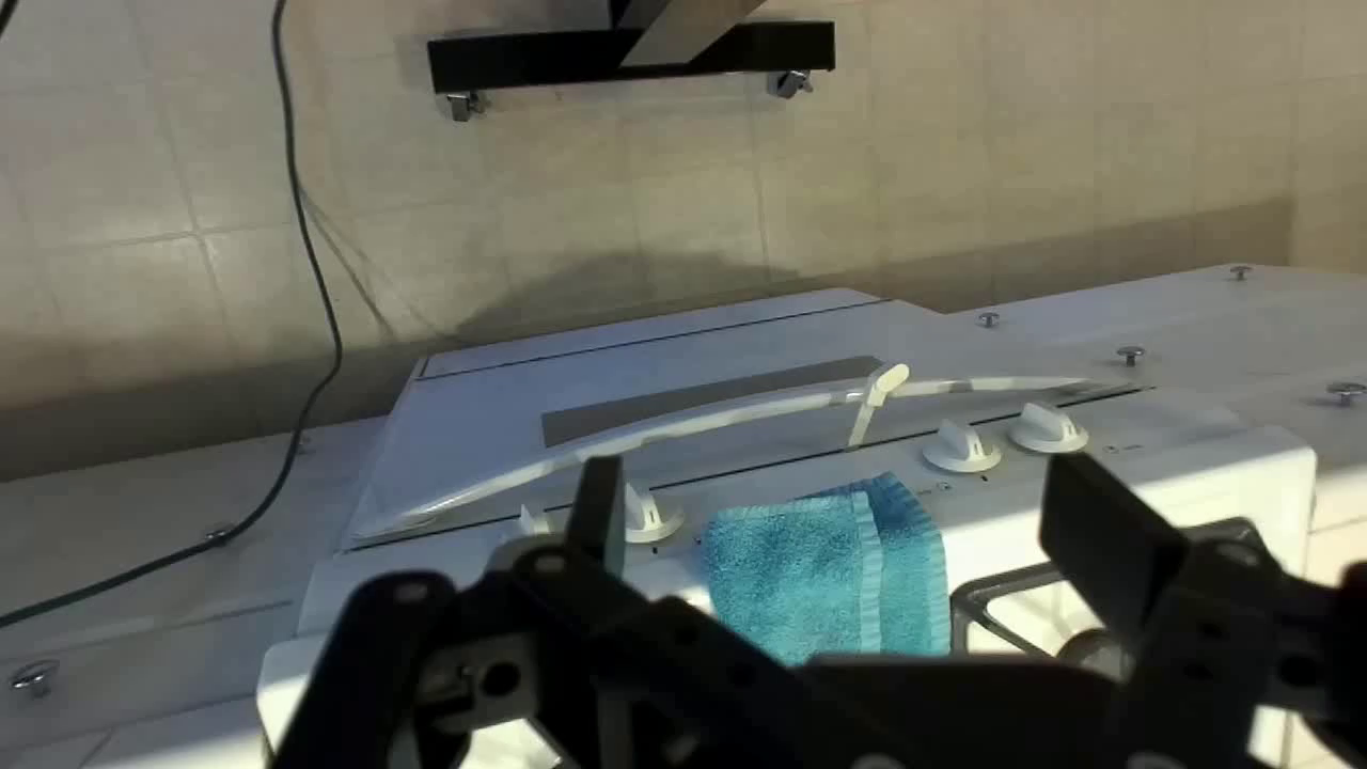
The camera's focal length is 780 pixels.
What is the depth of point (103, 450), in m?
1.312
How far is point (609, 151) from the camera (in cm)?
134.8
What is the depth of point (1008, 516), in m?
0.549
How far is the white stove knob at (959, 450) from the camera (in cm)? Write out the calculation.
Physical span ≈ 4.6 cm
Edges: (936, 434), (985, 469)
Apparent span = √((985 - 936)² + (469 - 434)²) = 60 px
Depth = focal length × physical span / apparent span = 780 × 4.6 / 60 = 59.8 cm
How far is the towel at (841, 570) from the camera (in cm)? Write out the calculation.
Physical span ≈ 16.2 cm
Edges: (709, 582), (943, 561)
Apparent span = √((943 - 709)² + (582 - 561)²) = 235 px
Depth = focal length × physical span / apparent span = 780 × 16.2 / 235 = 53.8 cm
